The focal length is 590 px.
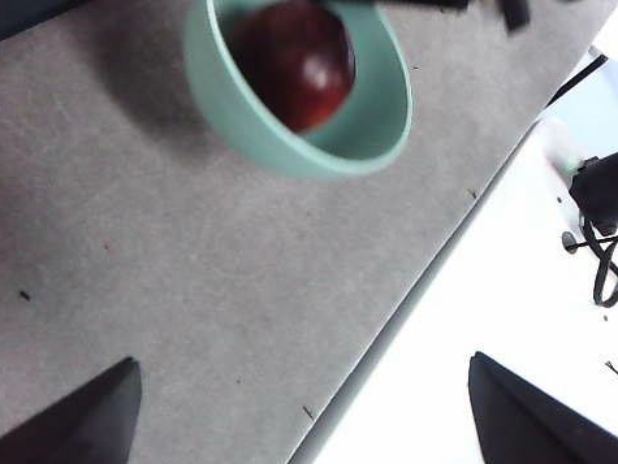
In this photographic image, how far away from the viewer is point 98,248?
0.956 ft

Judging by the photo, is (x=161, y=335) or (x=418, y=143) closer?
(x=161, y=335)

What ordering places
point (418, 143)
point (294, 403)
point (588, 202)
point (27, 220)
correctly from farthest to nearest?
1. point (588, 202)
2. point (418, 143)
3. point (294, 403)
4. point (27, 220)

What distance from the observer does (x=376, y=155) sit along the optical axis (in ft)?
1.008

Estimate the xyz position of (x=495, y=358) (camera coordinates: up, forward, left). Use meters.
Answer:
(-0.089, 0.418, -0.131)

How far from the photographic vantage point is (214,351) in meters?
0.309

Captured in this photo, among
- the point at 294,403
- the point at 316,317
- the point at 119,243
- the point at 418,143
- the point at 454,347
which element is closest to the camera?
the point at 119,243

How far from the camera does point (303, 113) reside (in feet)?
0.967

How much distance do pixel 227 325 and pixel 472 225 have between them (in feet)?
0.707

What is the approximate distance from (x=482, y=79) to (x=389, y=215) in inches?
6.98

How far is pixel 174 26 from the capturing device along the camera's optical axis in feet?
1.146

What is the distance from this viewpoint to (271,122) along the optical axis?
253 mm

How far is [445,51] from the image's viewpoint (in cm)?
48.3

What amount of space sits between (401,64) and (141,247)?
17.3cm

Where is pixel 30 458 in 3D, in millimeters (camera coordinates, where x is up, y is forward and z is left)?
(-32, 83, 39)

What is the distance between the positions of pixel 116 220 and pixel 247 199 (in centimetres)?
7.8

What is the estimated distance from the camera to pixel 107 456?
0.105 m

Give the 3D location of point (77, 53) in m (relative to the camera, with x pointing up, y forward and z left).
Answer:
(0.094, 0.312, 0.122)

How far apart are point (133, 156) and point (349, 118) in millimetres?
123

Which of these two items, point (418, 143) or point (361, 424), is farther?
point (418, 143)

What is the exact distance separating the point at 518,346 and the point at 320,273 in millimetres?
174

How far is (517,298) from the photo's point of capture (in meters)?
0.447
